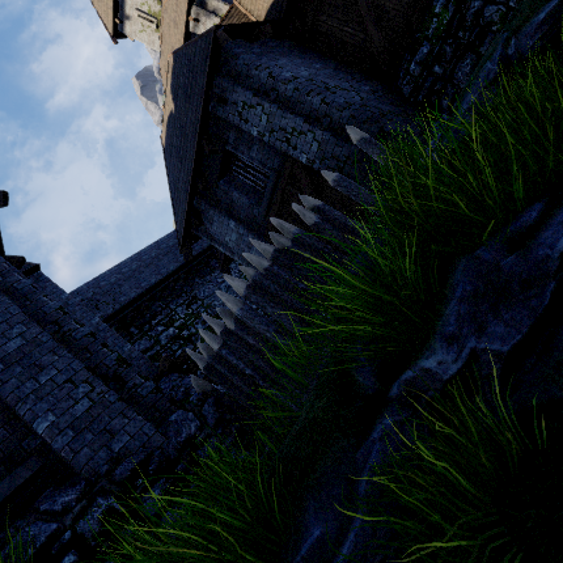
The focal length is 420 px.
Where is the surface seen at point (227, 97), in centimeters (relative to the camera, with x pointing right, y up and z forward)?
(-139, 467, 1015)

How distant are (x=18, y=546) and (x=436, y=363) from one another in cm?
474

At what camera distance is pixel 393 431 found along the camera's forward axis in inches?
101

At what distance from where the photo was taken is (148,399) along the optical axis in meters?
6.56

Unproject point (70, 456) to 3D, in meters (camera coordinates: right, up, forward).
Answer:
(-2.72, -2.22, 5.60)

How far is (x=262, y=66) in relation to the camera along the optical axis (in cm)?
957

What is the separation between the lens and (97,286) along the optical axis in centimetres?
2246

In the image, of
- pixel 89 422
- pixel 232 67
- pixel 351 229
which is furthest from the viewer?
pixel 232 67

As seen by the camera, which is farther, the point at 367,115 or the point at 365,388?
the point at 367,115

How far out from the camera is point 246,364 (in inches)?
254

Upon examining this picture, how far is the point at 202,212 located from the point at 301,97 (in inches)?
198

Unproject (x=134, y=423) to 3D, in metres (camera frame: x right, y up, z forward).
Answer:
(-2.07, -1.96, 6.08)

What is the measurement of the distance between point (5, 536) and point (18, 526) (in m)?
0.55

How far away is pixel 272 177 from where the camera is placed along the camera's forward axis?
10.8 meters

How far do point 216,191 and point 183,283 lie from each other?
43.9 ft

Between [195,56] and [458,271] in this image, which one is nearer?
[458,271]

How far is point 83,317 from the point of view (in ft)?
45.4

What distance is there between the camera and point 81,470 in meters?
5.55

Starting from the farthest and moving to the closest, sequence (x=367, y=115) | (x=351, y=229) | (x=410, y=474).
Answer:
(x=367, y=115)
(x=351, y=229)
(x=410, y=474)

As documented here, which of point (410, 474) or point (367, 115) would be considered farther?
point (367, 115)

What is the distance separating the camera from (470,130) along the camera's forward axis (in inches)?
140

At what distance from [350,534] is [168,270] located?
76.6ft

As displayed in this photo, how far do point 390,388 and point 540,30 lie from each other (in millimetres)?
4470
